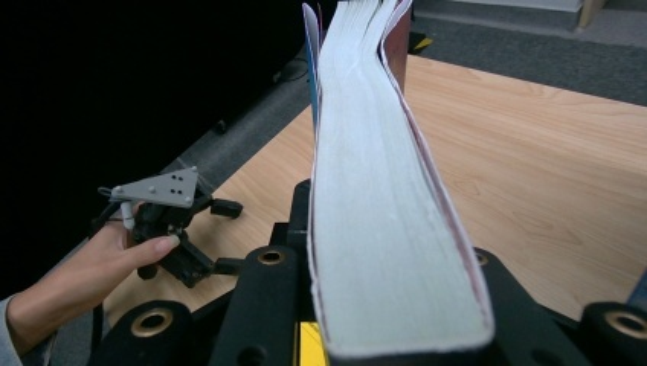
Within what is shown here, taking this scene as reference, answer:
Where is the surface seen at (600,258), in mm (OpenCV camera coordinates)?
(245, 67, 289)

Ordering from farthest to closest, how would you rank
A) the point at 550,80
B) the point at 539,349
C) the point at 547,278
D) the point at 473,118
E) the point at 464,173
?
the point at 550,80
the point at 473,118
the point at 464,173
the point at 547,278
the point at 539,349

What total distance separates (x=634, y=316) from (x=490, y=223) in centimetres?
30.3

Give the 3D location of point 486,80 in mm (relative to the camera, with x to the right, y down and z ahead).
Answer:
(230, -145, 463)

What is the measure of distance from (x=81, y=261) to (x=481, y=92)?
0.528 meters

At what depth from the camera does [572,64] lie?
118.3 centimetres

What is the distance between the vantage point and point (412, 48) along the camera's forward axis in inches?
61.41

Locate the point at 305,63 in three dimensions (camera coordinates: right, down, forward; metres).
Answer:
(-0.088, -0.643, 1.778)

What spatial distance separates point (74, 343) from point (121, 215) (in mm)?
1225

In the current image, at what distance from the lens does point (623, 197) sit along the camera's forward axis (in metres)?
0.312

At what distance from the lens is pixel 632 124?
351mm

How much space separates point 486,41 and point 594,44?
0.374 m

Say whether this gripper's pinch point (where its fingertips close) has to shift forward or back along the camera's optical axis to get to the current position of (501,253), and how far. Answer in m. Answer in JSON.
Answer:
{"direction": "forward", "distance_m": 0.207}

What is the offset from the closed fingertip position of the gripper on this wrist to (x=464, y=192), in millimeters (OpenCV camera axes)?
(151, 5, 258)

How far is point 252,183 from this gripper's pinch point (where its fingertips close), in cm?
40.2

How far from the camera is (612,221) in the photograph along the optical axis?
0.993 feet

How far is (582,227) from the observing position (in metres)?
0.308

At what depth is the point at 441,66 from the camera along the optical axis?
0.512 metres

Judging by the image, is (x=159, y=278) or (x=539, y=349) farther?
(x=159, y=278)

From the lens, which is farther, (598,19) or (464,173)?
(598,19)

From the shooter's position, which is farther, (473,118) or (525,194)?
(473,118)

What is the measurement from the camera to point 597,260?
289 mm

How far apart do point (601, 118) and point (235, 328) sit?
46.3cm

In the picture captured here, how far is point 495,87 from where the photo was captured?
0.448m

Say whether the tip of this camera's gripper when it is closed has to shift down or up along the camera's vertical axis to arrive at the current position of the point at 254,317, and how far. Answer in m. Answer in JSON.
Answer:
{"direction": "down", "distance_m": 0.018}

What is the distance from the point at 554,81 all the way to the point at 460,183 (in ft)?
3.586

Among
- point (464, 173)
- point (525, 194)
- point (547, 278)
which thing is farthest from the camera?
point (464, 173)
